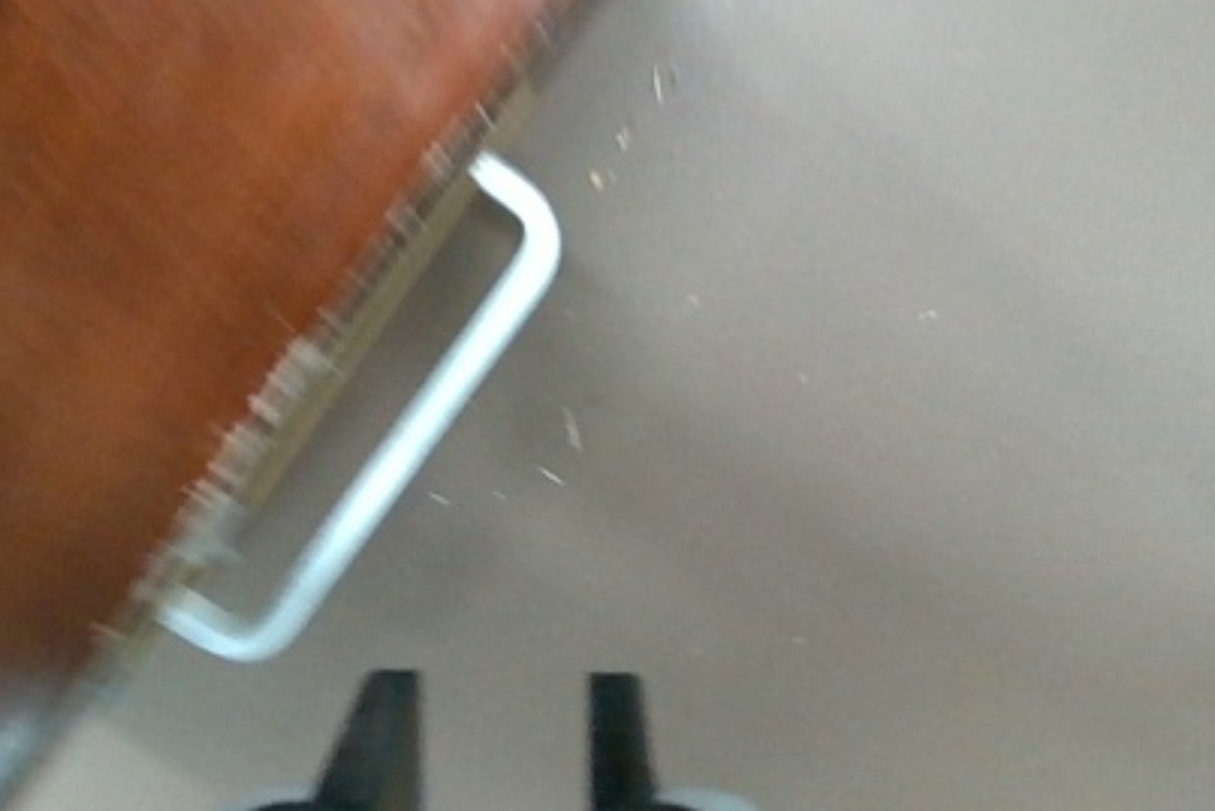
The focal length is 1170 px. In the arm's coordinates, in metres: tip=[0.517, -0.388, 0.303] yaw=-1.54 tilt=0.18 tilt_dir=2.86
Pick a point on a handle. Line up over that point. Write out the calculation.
Handle: at (471, 366)
Where the gripper would land: (585, 269)
Gap right in the image: about -0.046 m
Gap up in the image: about -0.039 m
Image right, in the arm's axes = (cos(yaw), sin(yaw)) = (cos(-1.54), sin(-1.54)) = (0.031, -1.000)
Image up, in the arm's axes = (-sin(yaw), cos(yaw)) = (1.000, 0.031)
Move = gap right * image right + gap up * image up = -0.046 * (0.031, -1.000) + (-0.039) * (1.000, 0.031) = (-0.040, 0.045) m
Goal = tip + move = (0.517, -0.388) + (-0.040, 0.045) = (0.477, -0.343) m
Length of the move = sqrt((-0.040)^2 + 0.045^2) = 0.060 m
Already lined up (within 0.02 m)? 0.060 >= 0.02, so no
